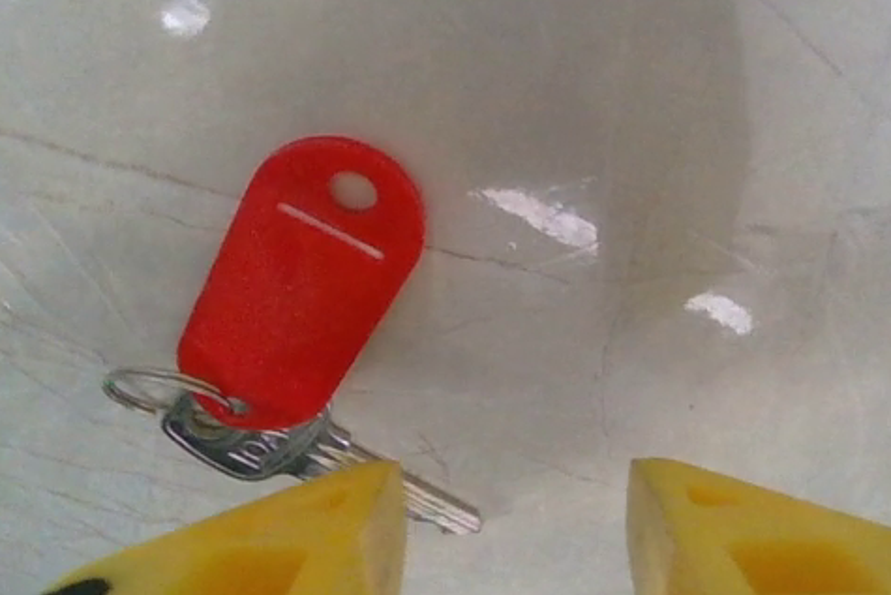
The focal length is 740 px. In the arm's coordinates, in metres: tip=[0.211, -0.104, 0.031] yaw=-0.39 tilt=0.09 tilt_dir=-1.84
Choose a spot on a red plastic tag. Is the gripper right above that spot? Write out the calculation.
Red plastic tag: at (304, 271)
Where the gripper would land: (512, 398)
Error right in the picture ≈ -0.026 m
Error up in the picture ≈ 0.024 m
Picture right, in the arm's axes = (cos(yaw), sin(yaw)) = (cos(-0.39), sin(-0.39)) = (0.925, -0.380)
Picture up, in the arm's axes = (-sin(yaw), cos(yaw)) = (0.380, 0.925)
Move = error right * picture right + error up * picture up = -0.026 * (0.925, -0.380) + 0.024 * (0.380, 0.925) = (-0.015, 0.032) m
New position = tip + move = (0.211, -0.104) + (-0.015, 0.032) = (0.196, -0.072) m
Distance to move = sqrt((-0.015)^2 + 0.032^2) = 0.035 m
Lined up (within 0.02 m)? 0.035 >= 0.02, so no
